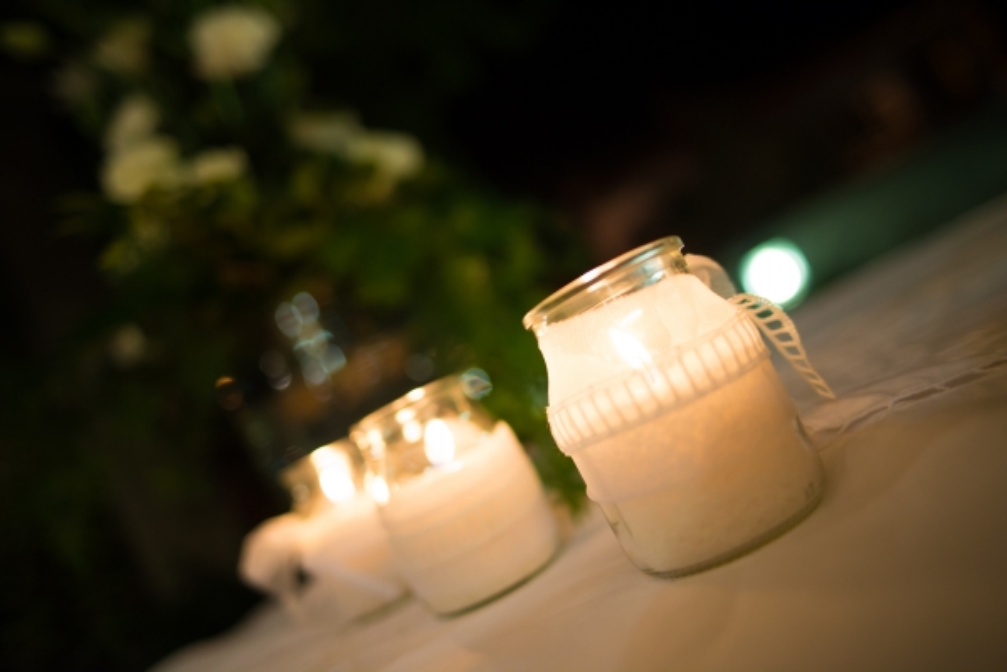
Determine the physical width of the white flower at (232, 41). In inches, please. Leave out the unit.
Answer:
2.0
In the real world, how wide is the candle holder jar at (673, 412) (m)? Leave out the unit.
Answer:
0.063
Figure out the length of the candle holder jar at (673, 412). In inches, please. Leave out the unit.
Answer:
3.6
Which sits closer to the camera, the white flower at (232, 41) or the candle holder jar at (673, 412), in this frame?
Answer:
candle holder jar
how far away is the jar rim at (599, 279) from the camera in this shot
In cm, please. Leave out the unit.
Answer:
28.7
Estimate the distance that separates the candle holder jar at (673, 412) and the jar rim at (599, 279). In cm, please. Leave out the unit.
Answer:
4.5
